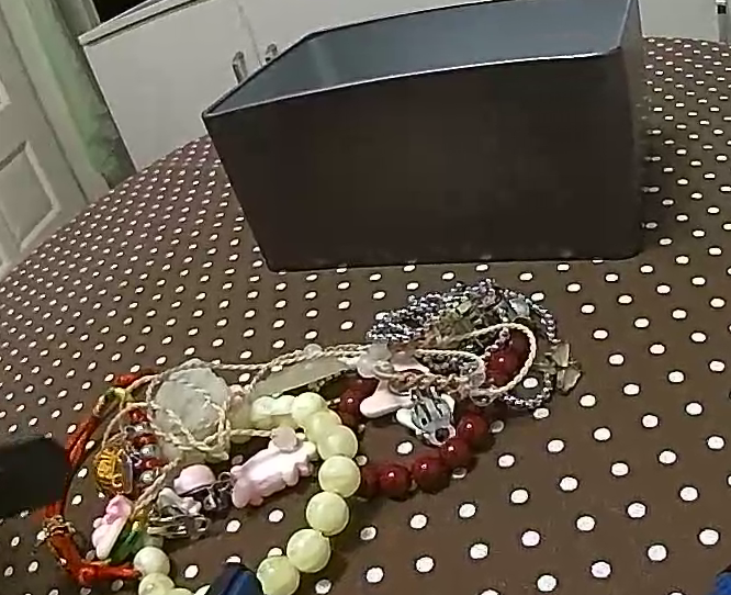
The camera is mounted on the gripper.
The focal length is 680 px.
The camera sees the surface at <308, 345> at a depth of 21 cm.
From the viewpoint of this photo, the surface at <523, 349> is 18 cm away.
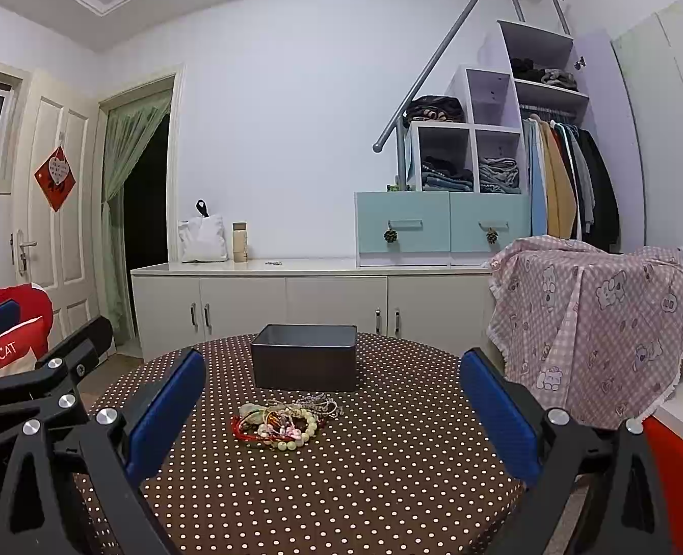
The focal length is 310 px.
The camera sees the surface at <200, 18> at a depth of 147 cm.
From the viewpoint of this photo, the surface at <256, 135> is 154 cm away.
